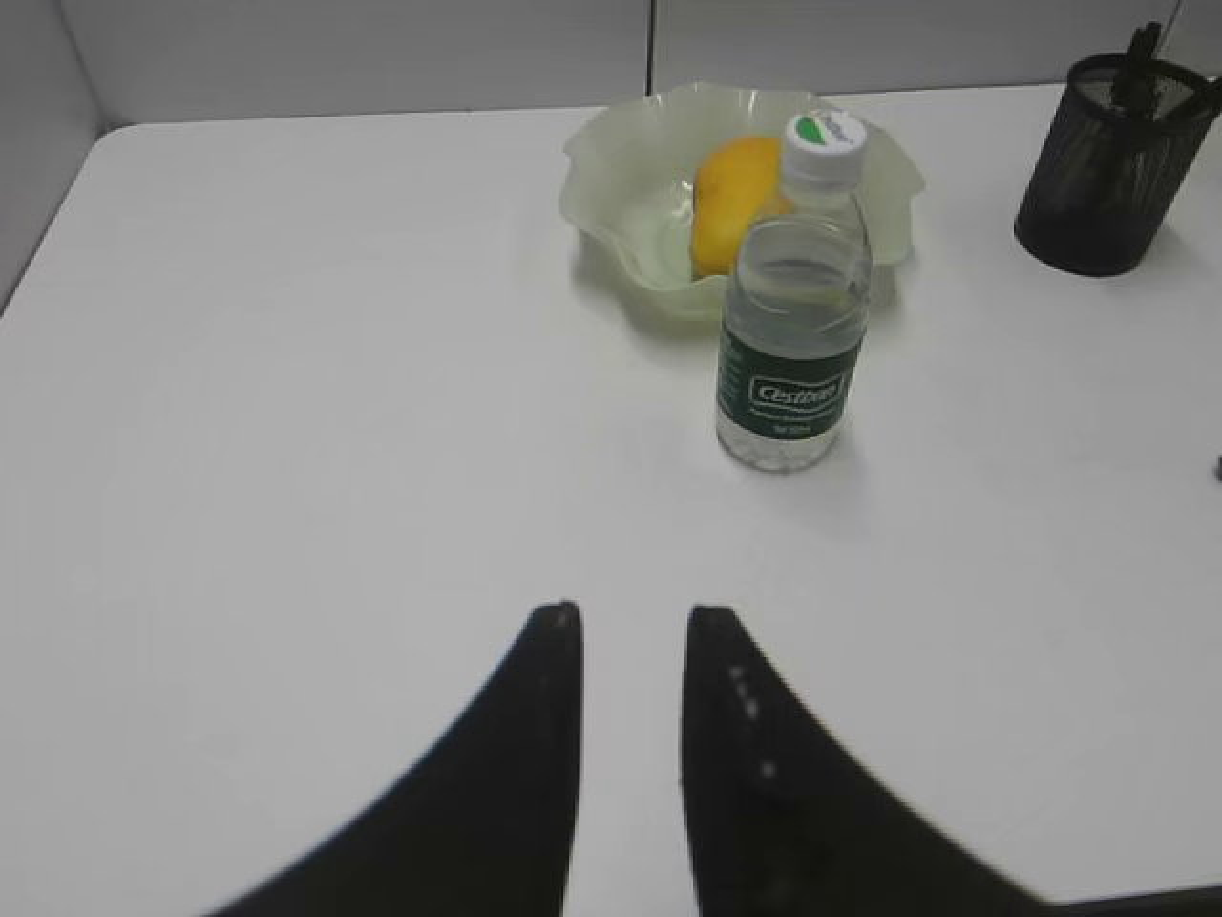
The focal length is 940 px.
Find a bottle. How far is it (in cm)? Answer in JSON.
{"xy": [799, 281], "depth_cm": 38.5}
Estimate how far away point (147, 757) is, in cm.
36.4
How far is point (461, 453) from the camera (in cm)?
47.0
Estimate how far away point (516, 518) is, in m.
0.442
